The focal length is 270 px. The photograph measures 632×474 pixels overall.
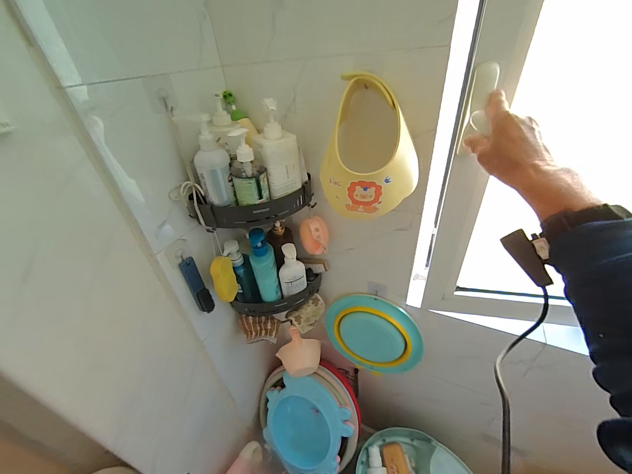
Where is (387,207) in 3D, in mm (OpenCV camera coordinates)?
(136, -57, 508)

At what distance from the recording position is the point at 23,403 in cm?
61.1

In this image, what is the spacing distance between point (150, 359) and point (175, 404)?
0.520 ft

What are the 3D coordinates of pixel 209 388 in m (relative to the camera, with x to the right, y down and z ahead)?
(-0.317, 0.449, 0.793)

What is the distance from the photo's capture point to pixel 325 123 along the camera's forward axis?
0.619 m

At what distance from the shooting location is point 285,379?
1004 mm

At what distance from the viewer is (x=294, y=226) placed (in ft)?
2.539

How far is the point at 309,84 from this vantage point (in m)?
0.572

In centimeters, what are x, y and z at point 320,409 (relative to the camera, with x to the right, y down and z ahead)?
(1.7, 60.4, 94.0)

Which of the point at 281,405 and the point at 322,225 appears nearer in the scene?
the point at 322,225

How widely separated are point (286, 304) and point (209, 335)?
226 mm

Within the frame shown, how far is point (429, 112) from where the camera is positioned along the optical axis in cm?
47.9

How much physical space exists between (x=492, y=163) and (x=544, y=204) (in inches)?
3.40

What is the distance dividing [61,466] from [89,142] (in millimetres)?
839

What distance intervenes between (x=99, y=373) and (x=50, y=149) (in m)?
0.407

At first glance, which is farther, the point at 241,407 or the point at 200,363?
the point at 241,407

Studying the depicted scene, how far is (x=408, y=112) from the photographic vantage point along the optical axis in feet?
1.624

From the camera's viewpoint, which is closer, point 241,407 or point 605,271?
point 605,271

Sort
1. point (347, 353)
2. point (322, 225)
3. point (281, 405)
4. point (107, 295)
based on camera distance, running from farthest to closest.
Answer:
1. point (281, 405)
2. point (347, 353)
3. point (322, 225)
4. point (107, 295)

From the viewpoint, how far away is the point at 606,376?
219mm

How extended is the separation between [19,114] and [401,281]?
0.768m

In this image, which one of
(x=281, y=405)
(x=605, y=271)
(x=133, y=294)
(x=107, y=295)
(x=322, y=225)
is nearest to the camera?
(x=605, y=271)

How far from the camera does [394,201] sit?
502 mm
